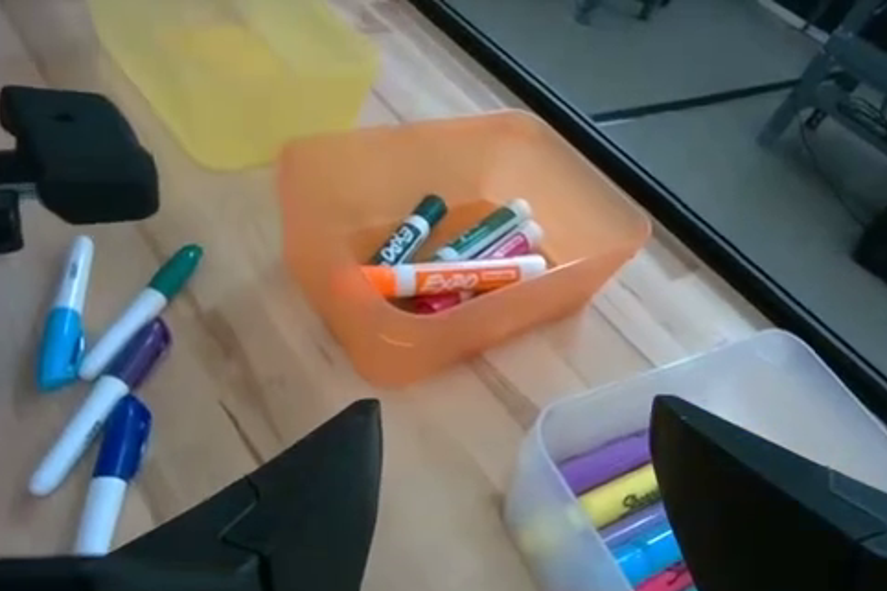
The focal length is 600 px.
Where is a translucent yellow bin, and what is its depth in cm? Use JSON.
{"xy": [219, 92], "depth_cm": 32.3}
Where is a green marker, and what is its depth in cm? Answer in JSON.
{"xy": [170, 278], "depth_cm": 29.3}
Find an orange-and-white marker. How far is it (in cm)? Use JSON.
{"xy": [472, 275], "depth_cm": 32.5}
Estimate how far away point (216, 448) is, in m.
0.256
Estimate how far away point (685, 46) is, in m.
3.459
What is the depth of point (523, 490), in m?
0.251
